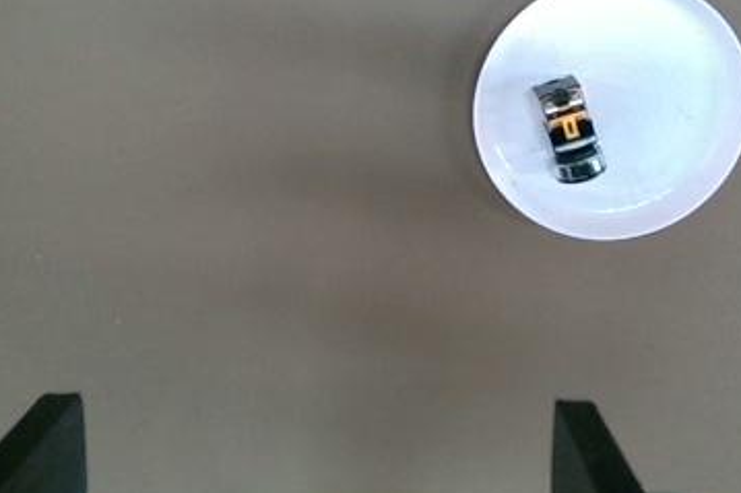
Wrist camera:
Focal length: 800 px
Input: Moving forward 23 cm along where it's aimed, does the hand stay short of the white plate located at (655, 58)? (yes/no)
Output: yes
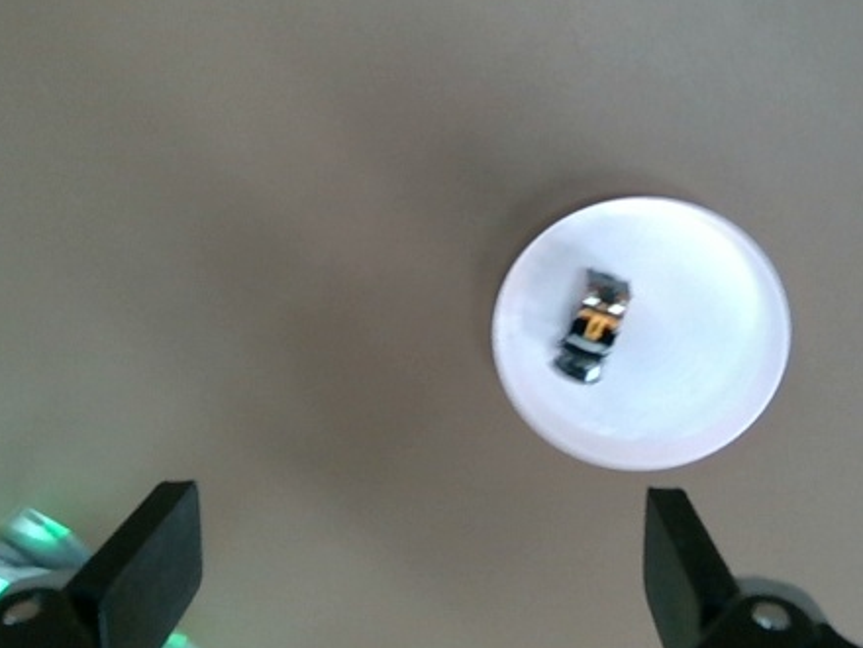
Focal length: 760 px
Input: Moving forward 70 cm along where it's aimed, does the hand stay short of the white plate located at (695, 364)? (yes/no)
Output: no
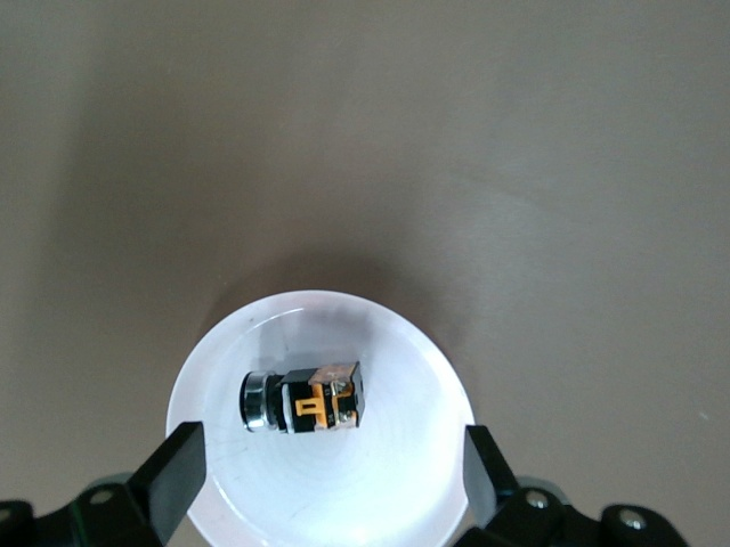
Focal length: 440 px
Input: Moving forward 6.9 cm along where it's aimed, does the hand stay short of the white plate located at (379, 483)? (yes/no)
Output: yes
